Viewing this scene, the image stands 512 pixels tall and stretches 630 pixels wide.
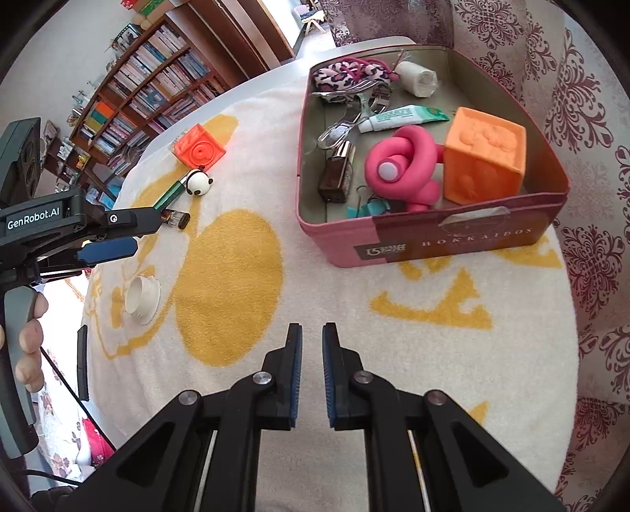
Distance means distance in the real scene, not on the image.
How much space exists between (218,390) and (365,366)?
0.124 m

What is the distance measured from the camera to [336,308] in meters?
0.165

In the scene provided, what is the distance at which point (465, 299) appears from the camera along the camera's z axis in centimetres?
13.2

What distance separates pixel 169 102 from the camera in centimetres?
110.8

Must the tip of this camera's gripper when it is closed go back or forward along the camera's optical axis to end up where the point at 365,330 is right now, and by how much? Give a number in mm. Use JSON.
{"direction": "forward", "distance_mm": 22}

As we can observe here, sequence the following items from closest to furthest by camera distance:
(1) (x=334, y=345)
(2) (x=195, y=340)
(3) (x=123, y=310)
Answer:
(1) (x=334, y=345), (2) (x=195, y=340), (3) (x=123, y=310)

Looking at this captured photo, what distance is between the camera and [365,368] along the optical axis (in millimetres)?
142

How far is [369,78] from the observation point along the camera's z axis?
0.657 feet

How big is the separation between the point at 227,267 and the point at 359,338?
0.138m

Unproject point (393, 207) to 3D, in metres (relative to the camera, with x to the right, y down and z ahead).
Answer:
(0.056, -0.042, 0.154)

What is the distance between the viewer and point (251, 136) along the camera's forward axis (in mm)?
294

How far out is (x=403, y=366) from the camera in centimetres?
13.3

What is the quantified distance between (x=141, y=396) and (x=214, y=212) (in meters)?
0.243

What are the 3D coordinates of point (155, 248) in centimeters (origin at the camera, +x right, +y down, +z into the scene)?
(-22.0, -2.9, 29.2)

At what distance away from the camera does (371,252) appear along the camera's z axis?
0.480 ft

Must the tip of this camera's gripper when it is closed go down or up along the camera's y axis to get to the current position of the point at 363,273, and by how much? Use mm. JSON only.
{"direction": "up", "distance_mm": 33}

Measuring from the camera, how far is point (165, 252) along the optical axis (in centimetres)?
27.7

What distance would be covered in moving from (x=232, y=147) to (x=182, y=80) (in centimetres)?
136.9

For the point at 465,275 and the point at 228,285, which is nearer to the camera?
the point at 465,275

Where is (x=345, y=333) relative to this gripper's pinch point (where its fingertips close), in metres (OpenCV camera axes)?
(0.022, 0.007, 0.027)

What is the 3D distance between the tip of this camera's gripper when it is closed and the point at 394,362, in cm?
5.7

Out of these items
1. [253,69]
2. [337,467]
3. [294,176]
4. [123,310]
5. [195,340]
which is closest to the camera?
[337,467]

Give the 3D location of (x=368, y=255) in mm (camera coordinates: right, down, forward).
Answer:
(37, -8, 152)

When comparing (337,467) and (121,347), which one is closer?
(337,467)

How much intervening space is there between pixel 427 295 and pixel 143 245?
0.383 m

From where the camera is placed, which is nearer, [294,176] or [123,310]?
[294,176]

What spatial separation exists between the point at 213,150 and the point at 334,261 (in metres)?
0.260
